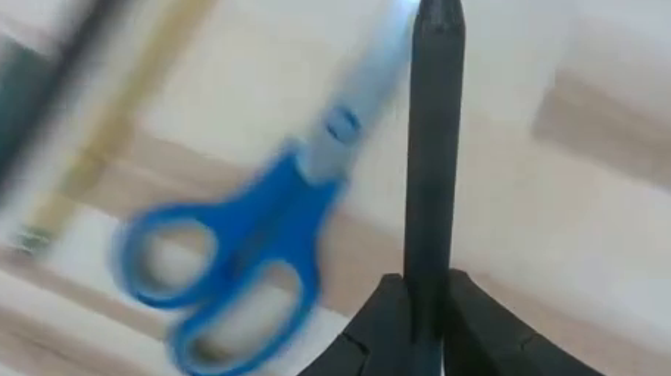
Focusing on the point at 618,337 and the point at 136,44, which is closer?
the point at 618,337

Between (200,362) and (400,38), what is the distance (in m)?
0.153

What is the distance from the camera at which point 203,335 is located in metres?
0.201

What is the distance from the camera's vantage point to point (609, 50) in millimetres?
155

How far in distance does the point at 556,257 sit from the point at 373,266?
0.223 feet

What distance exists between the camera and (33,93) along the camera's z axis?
19.8 cm

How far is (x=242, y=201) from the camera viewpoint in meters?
0.184

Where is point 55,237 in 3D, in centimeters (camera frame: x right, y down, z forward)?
(-11.7, 2.1, 20.8)

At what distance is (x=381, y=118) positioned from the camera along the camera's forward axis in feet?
0.567

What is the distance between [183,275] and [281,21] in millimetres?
107

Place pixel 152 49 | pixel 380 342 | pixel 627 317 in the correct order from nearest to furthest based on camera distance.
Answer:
pixel 380 342 → pixel 627 317 → pixel 152 49

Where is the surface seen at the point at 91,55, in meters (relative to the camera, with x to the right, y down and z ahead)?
(-0.093, -0.051, 0.193)

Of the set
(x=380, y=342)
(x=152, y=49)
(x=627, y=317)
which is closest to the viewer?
(x=380, y=342)

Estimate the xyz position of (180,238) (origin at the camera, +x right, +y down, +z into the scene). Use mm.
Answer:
(-62, 21, 197)

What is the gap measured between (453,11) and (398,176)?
0.306ft

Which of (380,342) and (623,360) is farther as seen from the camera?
(623,360)

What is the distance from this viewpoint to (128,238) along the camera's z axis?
201 mm

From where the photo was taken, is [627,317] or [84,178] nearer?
[627,317]

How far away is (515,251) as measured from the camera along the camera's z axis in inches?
6.72

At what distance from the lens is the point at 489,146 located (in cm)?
16.7

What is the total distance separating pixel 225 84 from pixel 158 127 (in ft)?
0.107

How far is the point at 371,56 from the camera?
0.171 metres

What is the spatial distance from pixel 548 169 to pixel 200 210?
131mm
